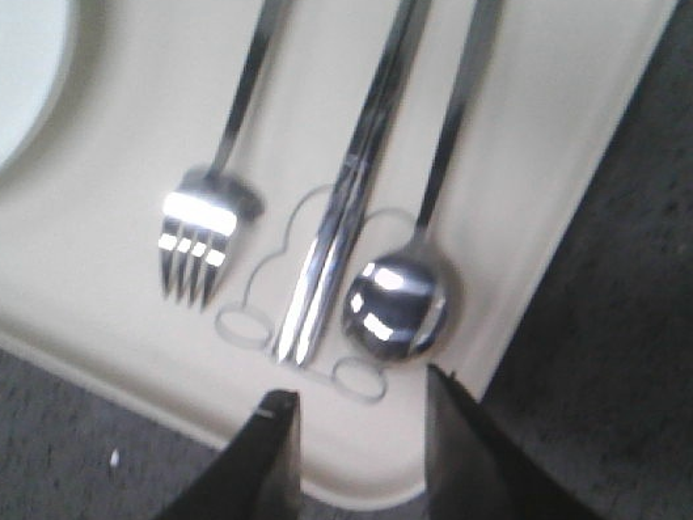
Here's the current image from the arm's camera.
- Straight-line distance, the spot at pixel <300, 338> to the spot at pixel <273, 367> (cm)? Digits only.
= 1.5
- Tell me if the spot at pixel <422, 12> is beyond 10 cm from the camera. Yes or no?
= Yes
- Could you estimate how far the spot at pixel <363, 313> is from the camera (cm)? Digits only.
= 22.8
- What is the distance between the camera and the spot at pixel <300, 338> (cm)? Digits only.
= 23.5
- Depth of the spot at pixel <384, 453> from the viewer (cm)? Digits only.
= 23.4
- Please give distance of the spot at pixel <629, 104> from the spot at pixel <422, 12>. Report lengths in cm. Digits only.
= 7.7
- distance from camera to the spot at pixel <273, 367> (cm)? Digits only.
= 23.7
